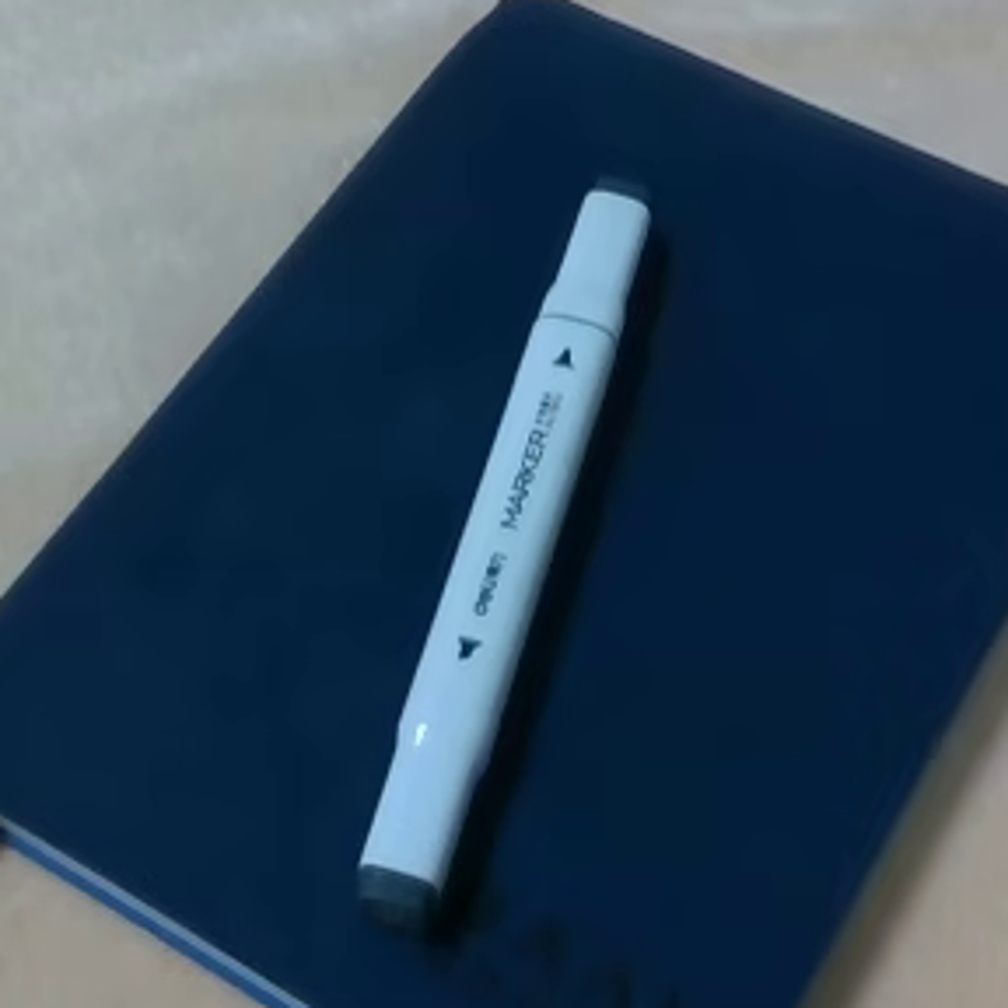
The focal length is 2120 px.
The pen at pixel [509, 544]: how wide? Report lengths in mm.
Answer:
16 mm
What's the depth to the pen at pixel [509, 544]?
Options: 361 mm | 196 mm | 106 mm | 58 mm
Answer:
361 mm
